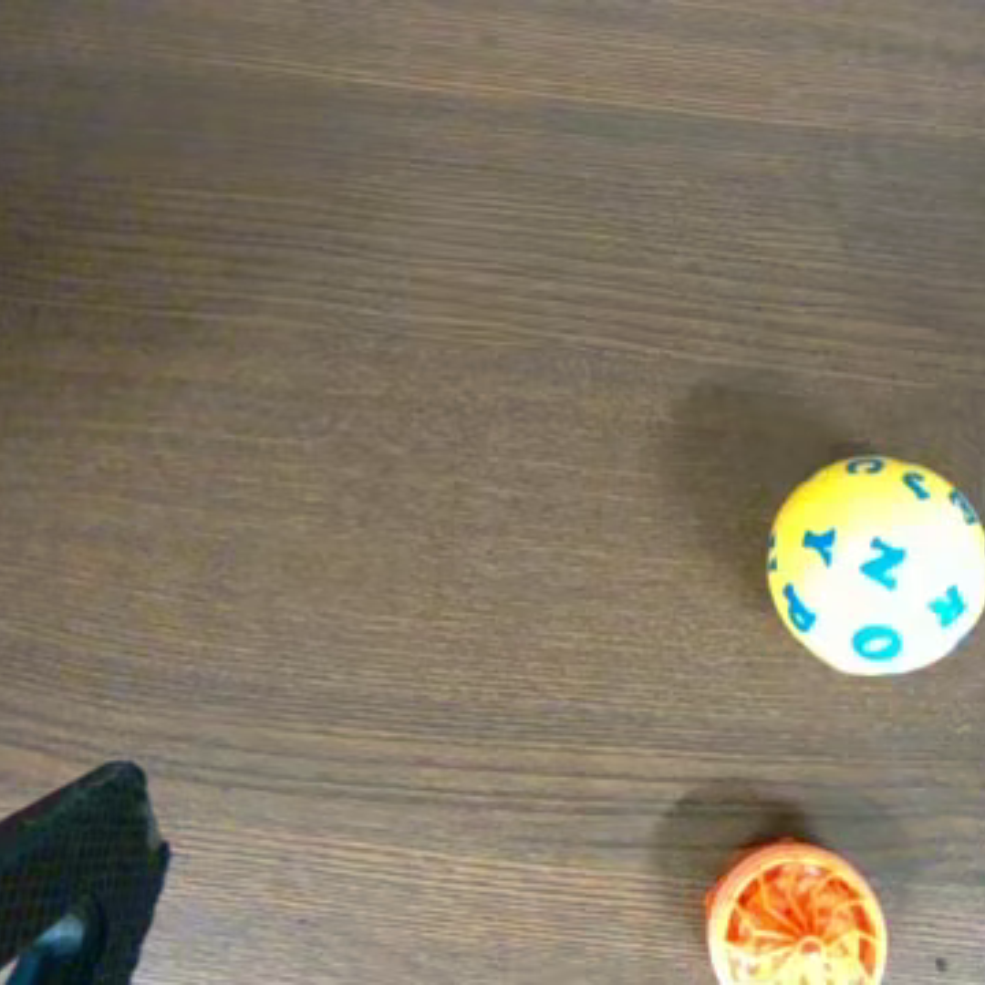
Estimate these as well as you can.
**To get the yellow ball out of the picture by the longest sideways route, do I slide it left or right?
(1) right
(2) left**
2

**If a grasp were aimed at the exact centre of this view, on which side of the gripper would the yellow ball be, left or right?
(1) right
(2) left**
1

